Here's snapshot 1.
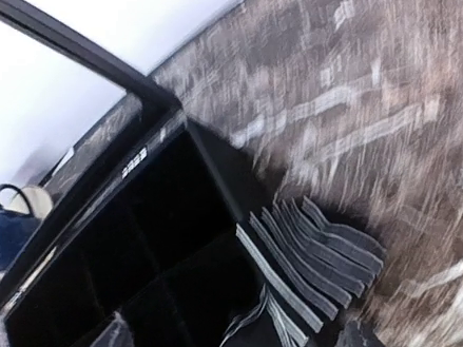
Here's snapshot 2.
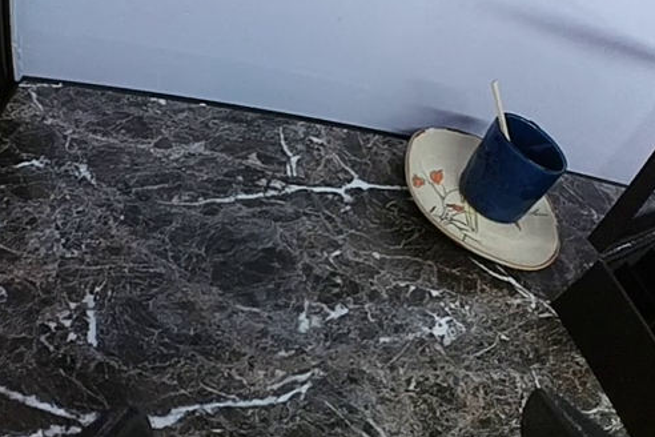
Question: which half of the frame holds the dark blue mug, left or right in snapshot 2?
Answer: right

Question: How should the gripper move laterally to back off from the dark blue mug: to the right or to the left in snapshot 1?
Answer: right

